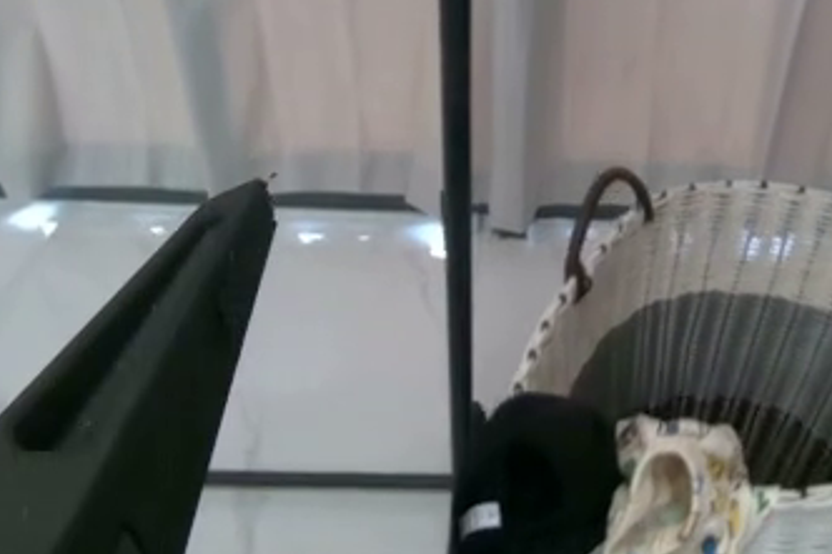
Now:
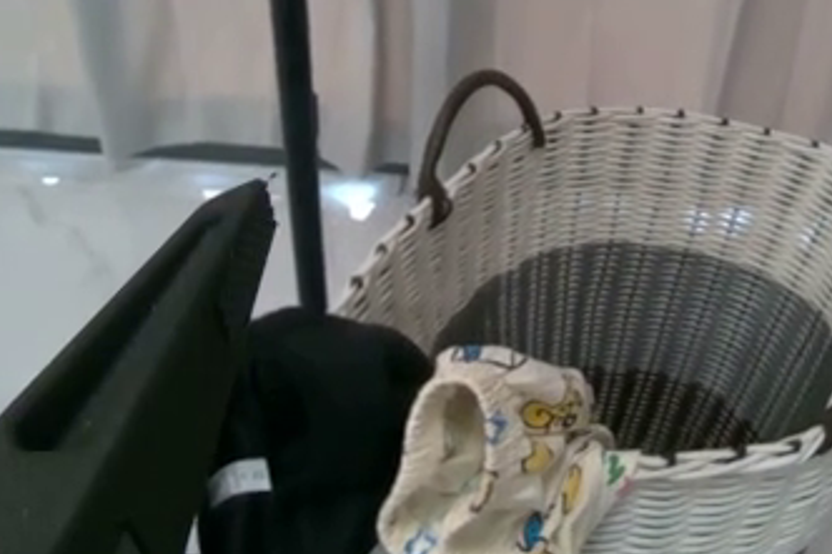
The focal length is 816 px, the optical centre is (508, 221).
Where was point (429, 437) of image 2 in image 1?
[644, 489]
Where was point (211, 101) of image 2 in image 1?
[305, 154]
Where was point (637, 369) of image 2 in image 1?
[724, 397]
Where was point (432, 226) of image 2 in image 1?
[576, 300]
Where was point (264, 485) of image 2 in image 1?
[495, 522]
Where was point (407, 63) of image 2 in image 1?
[485, 116]
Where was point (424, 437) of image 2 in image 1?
[641, 489]
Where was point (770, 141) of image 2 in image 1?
out of view
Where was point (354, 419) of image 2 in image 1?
[580, 475]
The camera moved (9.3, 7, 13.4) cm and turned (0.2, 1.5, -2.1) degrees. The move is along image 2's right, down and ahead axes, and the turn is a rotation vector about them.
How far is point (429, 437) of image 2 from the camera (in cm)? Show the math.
Match in image 1: (644, 489)
Lens distortion: small
Without the rotation = (644, 489) rotated by (-0.2, -1.5, 2.1) degrees = (612, 496)
Disparity in x = 612 - 429 = 183 px
Pixels from centre = 612 - 508 = 104 px
Depth = (focal length * move right - pixels from centre * move ahead) / disparity = (816 * 9.3 - 104 * 13.4) / 183 = (7588.8 - 1393.6) / 183 = 6195.2 / 183 = 33.9 cm
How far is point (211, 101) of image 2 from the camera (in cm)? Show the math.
Match in image 1: (305, 154)
Lens distortion: small
Without the rotation = (305, 154) rotated by (-0.2, -1.5, 2.1) degrees = (285, 149)
Disparity in x = 285 - 211 = 74 px
Pixels from centre = 285 - 508 = -223 px
Depth = (focal length * move right - pixels from centre * move ahead) / disparity = (816 * 9.3 - (-223) * 13.4) / 74 = (7588.8 - (-2988.2)) / 74 = 10577 / 74 = 142.9 cm
